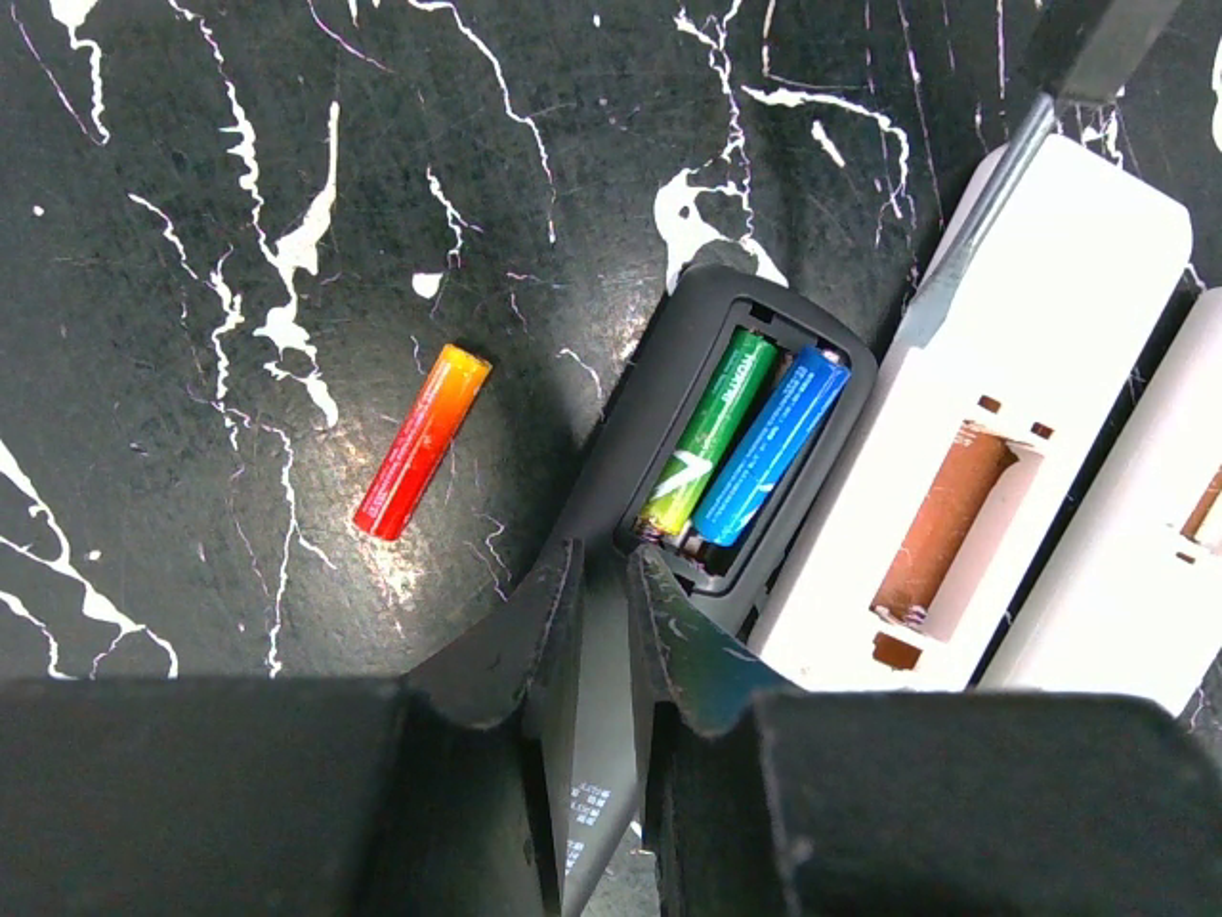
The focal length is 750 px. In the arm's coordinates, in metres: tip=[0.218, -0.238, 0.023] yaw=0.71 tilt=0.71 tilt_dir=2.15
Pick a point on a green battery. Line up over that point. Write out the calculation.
Green battery: pixel (749, 358)
Spot straight below the gripper: (603, 560)
Offset right in the image ≈ 0.028 m
Offset up in the image ≈ 0.042 m
Image right, in the arm's axes = (cos(yaw), sin(yaw)) = (cos(0.71), sin(0.71)) = (0.758, 0.652)
Image up, in the arm's axes = (-sin(yaw), cos(yaw)) = (-0.652, 0.758)
Move = offset right · image right + offset up · image up = 0.028 · (0.758, 0.652) + 0.042 · (-0.652, 0.758) = (-0.006, 0.050) m
New position = tip + move = (0.218, -0.238) + (-0.006, 0.050) = (0.212, -0.188) m
Distance to move = √((-0.006)² + 0.050²) = 0.050 m
Lined up already (within 0.02 m)? 0.050 ≥ 0.02, so no
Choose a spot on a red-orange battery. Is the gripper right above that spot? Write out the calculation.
Red-orange battery: pixel (455, 377)
Spot straight below the gripper: (603, 560)
Offset right in the image ≈ -0.030 m
Offset up in the image ≈ 0.036 m
Image right, in the arm's axes = (cos(yaw), sin(yaw)) = (cos(0.71), sin(0.71)) = (0.758, 0.652)
Image up, in the arm's axes = (-sin(yaw), cos(yaw)) = (-0.652, 0.758)
Move = offset right · image right + offset up · image up = -0.030 · (0.758, 0.652) + 0.036 · (-0.652, 0.758) = (-0.046, 0.008) m
New position = tip + move = (0.218, -0.238) + (-0.046, 0.008) = (0.172, -0.230) m
Distance to move = √((-0.046)² + 0.008²) = 0.047 m
Lined up (within 0.02 m)? 0.047 ≥ 0.02, so no
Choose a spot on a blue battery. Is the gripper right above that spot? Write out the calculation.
Blue battery: pixel (808, 390)
Spot straight below the gripper: (603, 560)
Offset right in the image ≈ 0.037 m
Offset up in the image ≈ 0.035 m
Image right, in the arm's axes = (cos(yaw), sin(yaw)) = (cos(0.71), sin(0.71)) = (0.758, 0.652)
Image up, in the arm's axes = (-sin(yaw), cos(yaw)) = (-0.652, 0.758)
Move = offset right · image right + offset up · image up = 0.037 · (0.758, 0.652) + 0.035 · (-0.652, 0.758) = (0.005, 0.051) m
New position = tip + move = (0.218, -0.238) + (0.005, 0.051) = (0.223, -0.187) m
Distance to move = √(0.005² + 0.051²) = 0.051 m
Lined up (within 0.02 m)? 0.051 ≥ 0.02, so no
